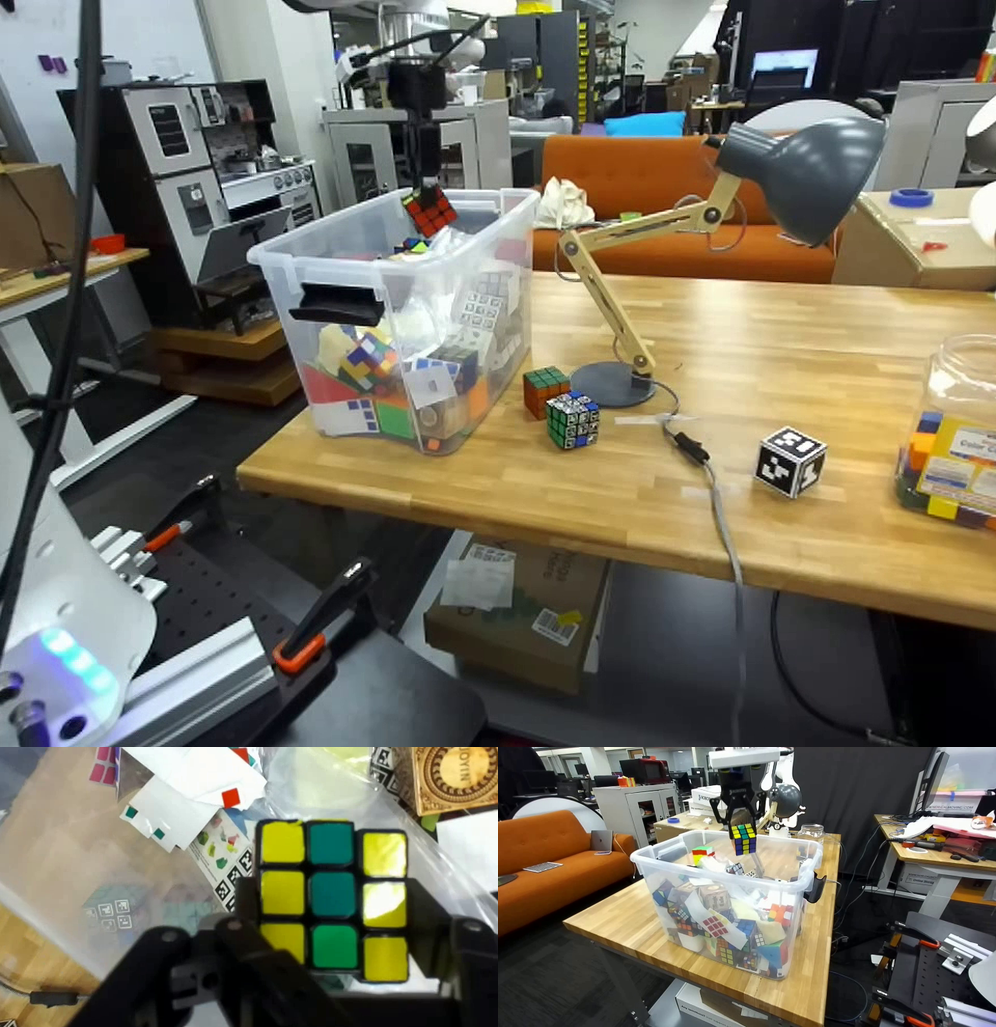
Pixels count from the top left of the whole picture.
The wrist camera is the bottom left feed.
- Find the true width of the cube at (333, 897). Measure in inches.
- I'd put it at 2.0 inches.
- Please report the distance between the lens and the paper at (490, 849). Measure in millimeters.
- It's 265 millimeters away.
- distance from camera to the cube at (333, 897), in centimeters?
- Estimated at 14.2 centimeters.
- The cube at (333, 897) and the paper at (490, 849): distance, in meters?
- It comes to 0.176 meters.
